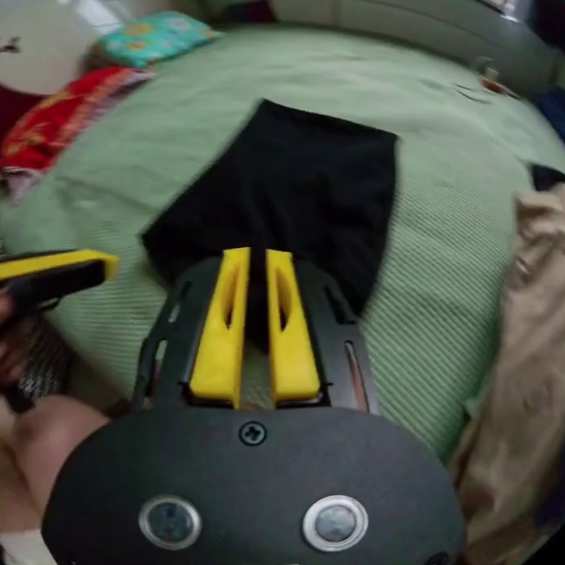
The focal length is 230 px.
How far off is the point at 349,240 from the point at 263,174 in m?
0.154

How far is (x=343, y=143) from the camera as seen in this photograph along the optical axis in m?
0.318

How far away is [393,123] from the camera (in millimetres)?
355

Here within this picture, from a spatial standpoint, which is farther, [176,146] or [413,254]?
[176,146]

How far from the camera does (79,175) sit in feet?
1.215

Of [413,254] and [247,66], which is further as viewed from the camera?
[247,66]

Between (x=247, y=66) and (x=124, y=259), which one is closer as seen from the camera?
(x=124, y=259)

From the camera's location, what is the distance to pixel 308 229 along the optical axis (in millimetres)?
272

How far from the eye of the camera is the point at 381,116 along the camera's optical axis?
364mm

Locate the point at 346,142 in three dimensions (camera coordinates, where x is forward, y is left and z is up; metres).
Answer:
(0.318, -0.108, 0.219)

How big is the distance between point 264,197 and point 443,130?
0.426 m

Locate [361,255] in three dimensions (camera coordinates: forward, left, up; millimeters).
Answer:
(256, -91, 30)

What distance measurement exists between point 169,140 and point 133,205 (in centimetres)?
17.0

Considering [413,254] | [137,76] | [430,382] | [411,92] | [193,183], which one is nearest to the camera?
[430,382]

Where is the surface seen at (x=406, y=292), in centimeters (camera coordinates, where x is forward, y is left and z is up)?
(24.0, -13.9, -1.4)

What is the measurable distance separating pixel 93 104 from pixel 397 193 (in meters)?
0.950

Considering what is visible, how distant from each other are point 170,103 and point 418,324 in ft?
2.349

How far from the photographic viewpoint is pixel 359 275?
0.814 ft

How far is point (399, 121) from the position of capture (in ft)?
1.177

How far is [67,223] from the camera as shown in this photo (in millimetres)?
329

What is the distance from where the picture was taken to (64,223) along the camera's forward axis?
330 millimetres

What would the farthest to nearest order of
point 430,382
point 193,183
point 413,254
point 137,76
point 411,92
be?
point 137,76
point 411,92
point 193,183
point 413,254
point 430,382

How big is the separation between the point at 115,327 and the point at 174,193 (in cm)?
21.5
